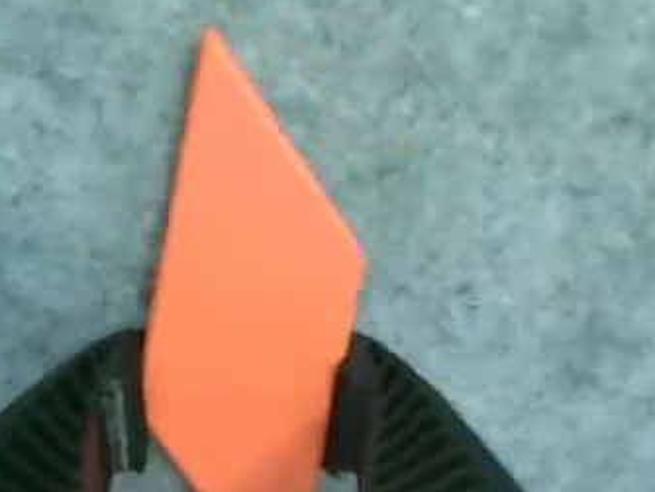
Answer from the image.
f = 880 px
Prompt: Depth estimate for the spot at pixel <414, 246>, please. Reply in plain English.
Response: Roughly 0.124 m from the viewpoint.

Prompt: Measure the straight-line distance from the spot at pixel <100, 406> to the orange parallelogram at pixel <251, 285>. Reply in plain English.
Response: ~0.024 m

Prompt: Camera-wise, the spot at pixel <448, 347> or the spot at pixel <100, 406>, which is closer? Reply in plain English.
Response: Going with the spot at pixel <100, 406>.

Prompt: Estimate the distance from the camera to the orange parallelogram at pixel <251, 285>. Reply in plain English.
Response: Its depth is about 0.114 m.

Prompt: How much distance separates the camera from the spot at pixel <91, 230>? Reply in plain English.
Response: Around 0.117 m.

Prompt: Looking at this photo, what's the depth of the spot at pixel <281, 100>? Reply in plain English.
Response: 0.116 m from the camera.

Prompt: please estimate depth for the spot at pixel <628, 73>
Reply in plain English.
Response: It's about 0.122 m away.

